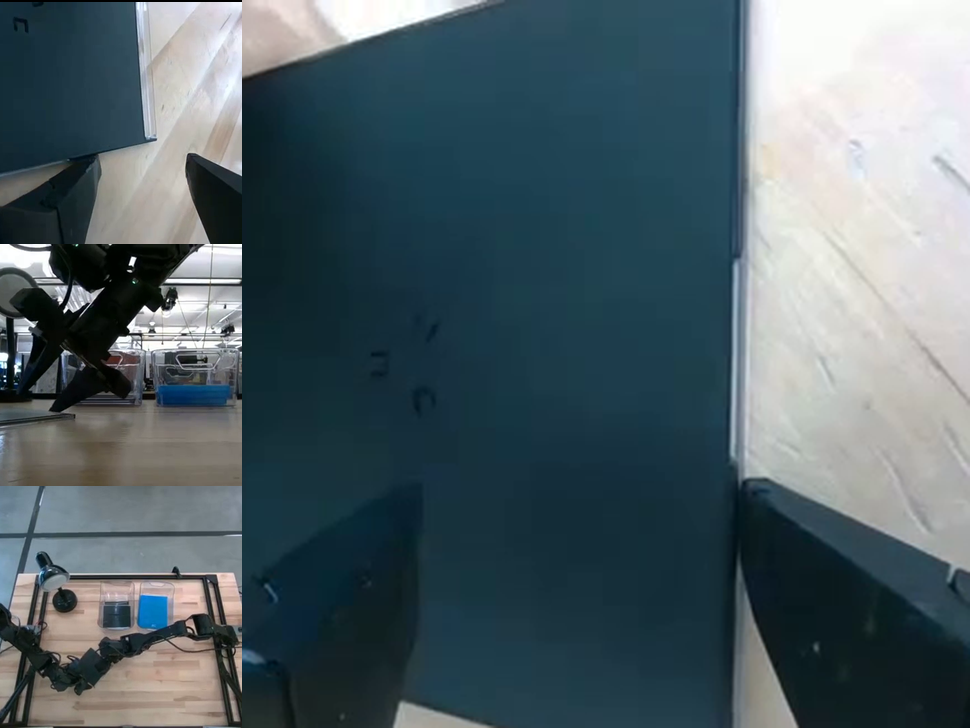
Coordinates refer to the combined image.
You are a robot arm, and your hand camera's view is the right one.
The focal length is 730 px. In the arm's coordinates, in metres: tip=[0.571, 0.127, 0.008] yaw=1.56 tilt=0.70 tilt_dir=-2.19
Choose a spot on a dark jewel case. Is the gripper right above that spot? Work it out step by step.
Dark jewel case: pixel (462, 382)
Going straight down, the gripper lands at: (639, 515)
Error right in the picture ≈ -0.037 m
Error up in the picture ≈ 0.024 m
Picture right, in the arm's axes = (cos(yaw), sin(yaw)) = (cos(1.56), sin(1.56)) = (0.011, 1.000)
Picture up, in the arm's axes = (-sin(yaw), cos(yaw)) = (-1.000, 0.011)
Move = error right × picture right + error up × picture up = -0.037 × (0.011, 1.000) + 0.024 × (-1.000, 0.011) = (-0.024, -0.037) m
Target = tip + move = (0.571, 0.127) + (-0.024, -0.037) = (0.547, 0.090) m
Length of the move = √((-0.024)² + (-0.037)²) = 0.044 m
Lined up (within 0.02 m)? 0.044 ≥ 0.02, so no
